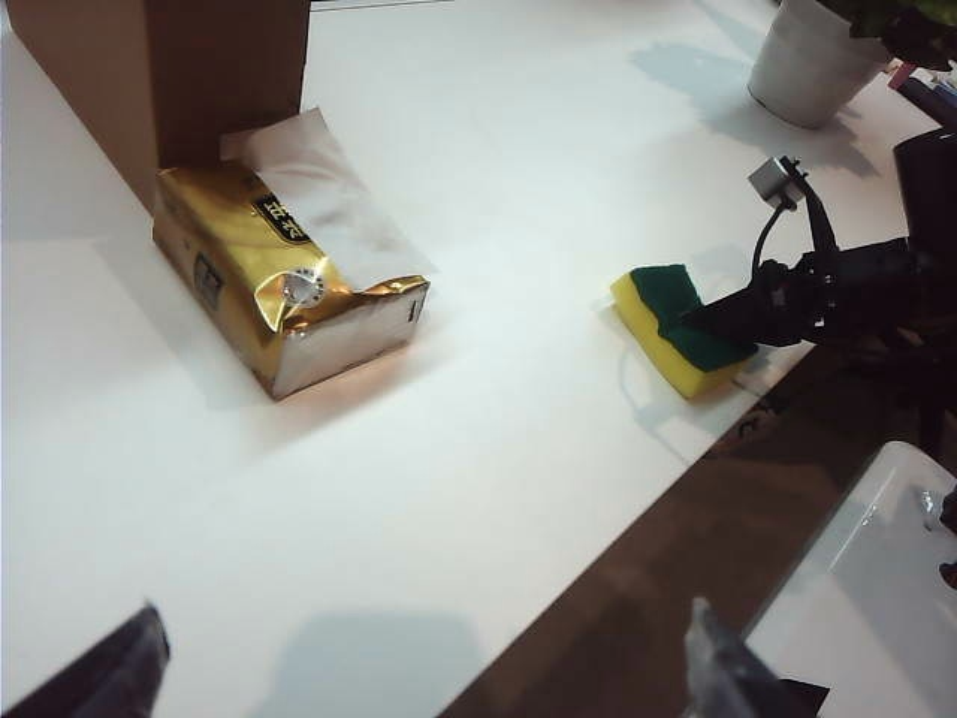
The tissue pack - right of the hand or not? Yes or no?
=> no
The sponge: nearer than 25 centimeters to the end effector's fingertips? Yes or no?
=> no
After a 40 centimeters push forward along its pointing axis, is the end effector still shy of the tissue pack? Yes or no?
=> no
